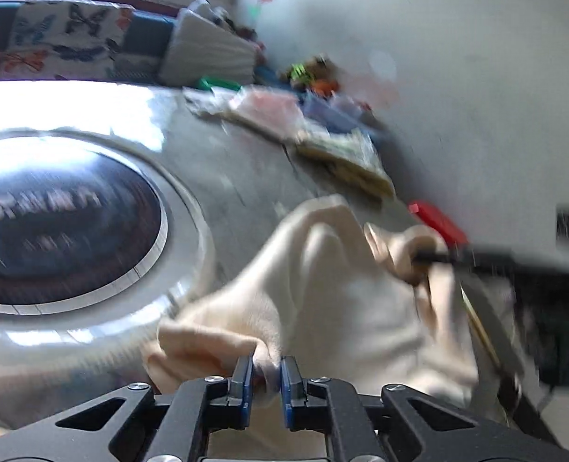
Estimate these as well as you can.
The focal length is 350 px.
> Work out whether the surface at (506, 73) or the surface at (67, 175) is the more distant one.
[A] the surface at (506, 73) [B] the surface at (67, 175)
A
> depth of the surface at (206, 150)
[A] 44 cm [B] 76 cm
A
> Which is more close to camera, the surface at (274, 2) or the surface at (140, 268)?
[A] the surface at (140, 268) [B] the surface at (274, 2)
A
> Camera-to-surface at (512, 111) range?
[A] 131 cm [B] 233 cm [C] 417 cm [D] 73 cm
A
